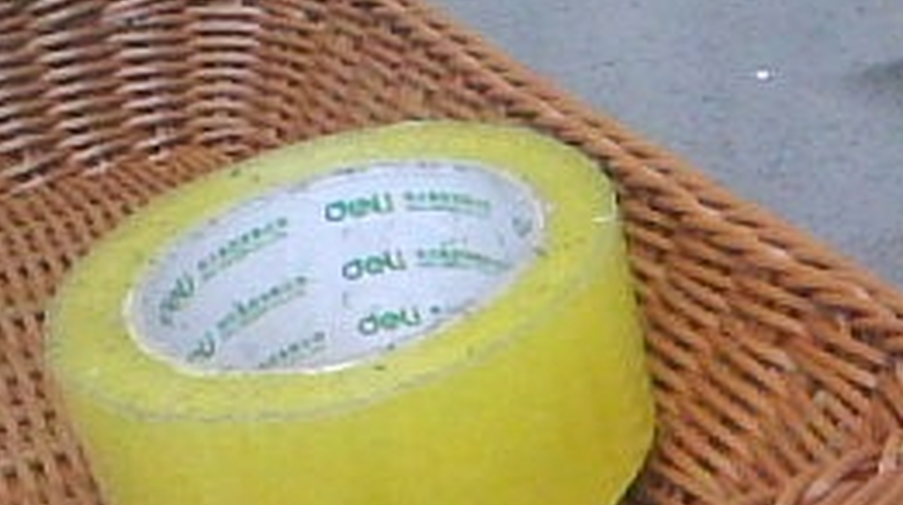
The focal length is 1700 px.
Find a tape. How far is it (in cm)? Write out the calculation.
Position in the image: (351, 371)
Edges: (93, 470), (632, 290)
Size in the image = √((632 - 93)² + (470 - 290)²) = 568 px
Actual size ≈ 10.2 cm
Distance from the camera = focal length × actual size / size in the image = 1700 × 10.2 / 568 = 30.5 cm
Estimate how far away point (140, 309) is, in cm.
32.5
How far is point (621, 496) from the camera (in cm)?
33.1
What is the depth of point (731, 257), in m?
0.356
